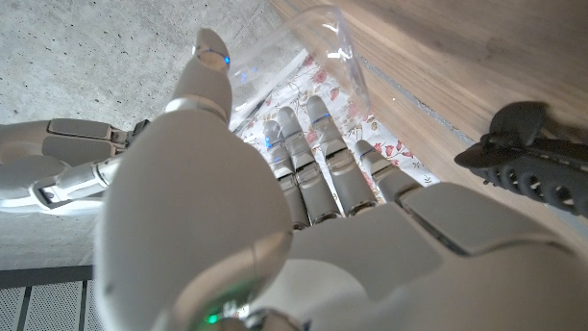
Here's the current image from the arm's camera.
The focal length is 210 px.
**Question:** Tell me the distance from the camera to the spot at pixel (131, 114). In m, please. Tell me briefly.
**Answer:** The spot at pixel (131, 114) sits about 0.737 m away.

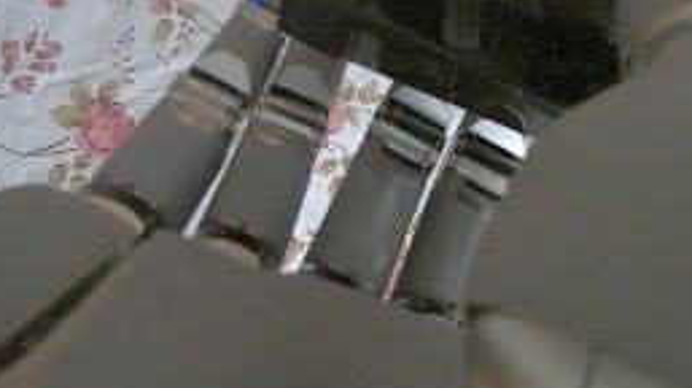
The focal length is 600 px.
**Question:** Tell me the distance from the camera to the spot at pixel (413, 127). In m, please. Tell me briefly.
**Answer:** The spot at pixel (413, 127) sits about 0.124 m away.

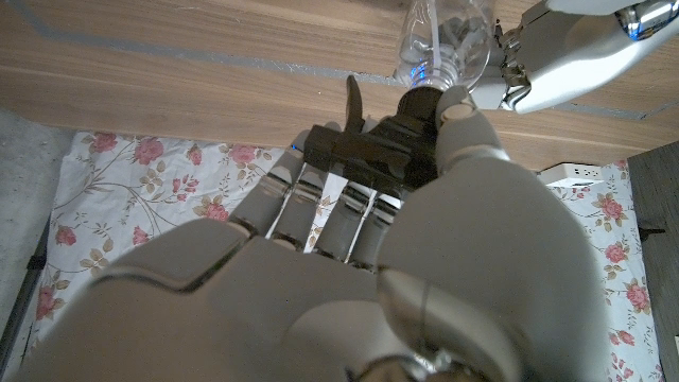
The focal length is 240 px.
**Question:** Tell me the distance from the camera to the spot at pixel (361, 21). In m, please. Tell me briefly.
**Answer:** The spot at pixel (361, 21) sits about 0.297 m away.

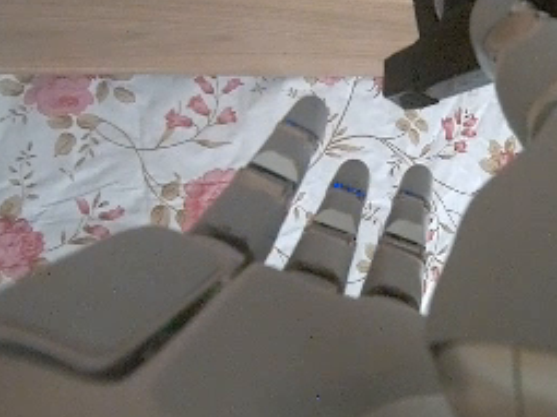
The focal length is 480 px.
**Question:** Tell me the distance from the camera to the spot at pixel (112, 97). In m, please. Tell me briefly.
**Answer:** The spot at pixel (112, 97) sits about 0.622 m away.

